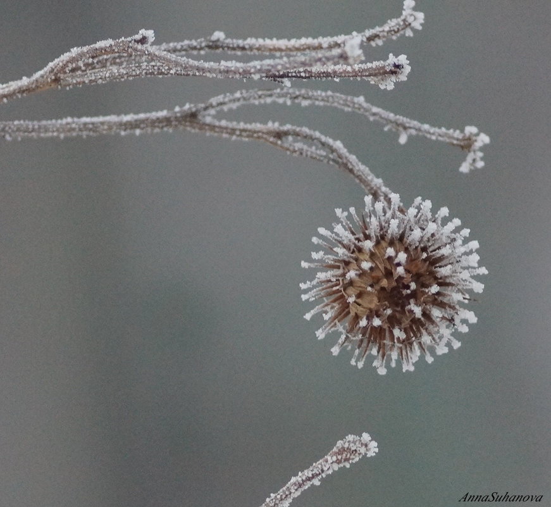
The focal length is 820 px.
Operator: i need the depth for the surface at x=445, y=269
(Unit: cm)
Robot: 12.4 centimetres
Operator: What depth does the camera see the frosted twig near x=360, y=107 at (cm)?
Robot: 12.6 centimetres
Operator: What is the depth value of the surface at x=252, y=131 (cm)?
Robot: 12.8 centimetres
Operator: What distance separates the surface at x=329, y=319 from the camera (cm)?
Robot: 13.2 centimetres
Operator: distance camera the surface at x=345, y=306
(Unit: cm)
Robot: 13.0 centimetres
